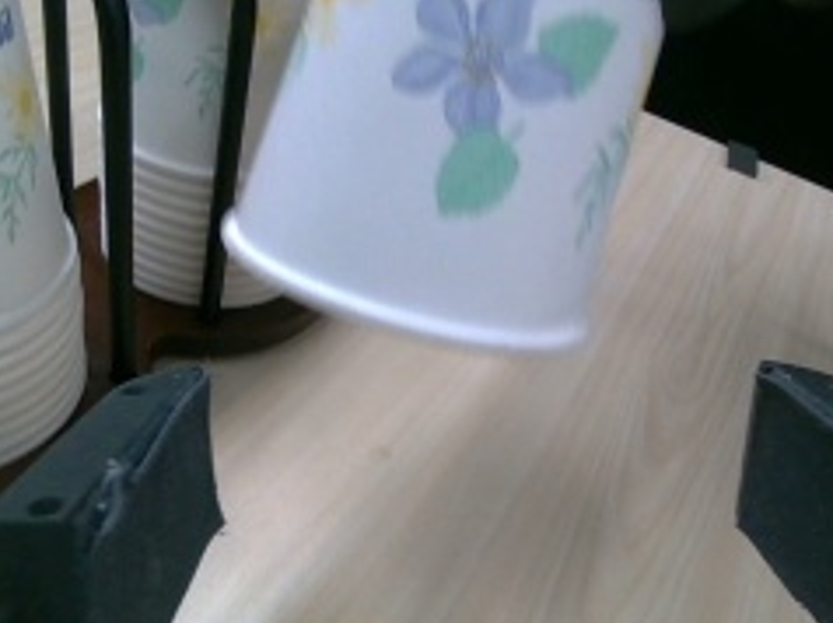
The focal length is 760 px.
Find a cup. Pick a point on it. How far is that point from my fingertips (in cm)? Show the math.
Where the fingertips would meet: at (475, 404), depth ~ 11.2 cm
Cup: at (418, 218), depth ~ 11.4 cm
Ahead = object depth - fingertip depth = 11.4 - 11.2 = 0.2 cm
Right of the fingertips ~ -0.8 cm
Down from the fingertips ~ -2.8 cm
Straight-line distance = sqrt(ahead**2 + right**2 + down**2) = sqrt(0.2**2 + (-0.8)**2 + (-2.8)**2) = 2.9 cm
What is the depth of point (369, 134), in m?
0.11
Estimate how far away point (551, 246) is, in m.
0.12
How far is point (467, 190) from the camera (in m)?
0.11
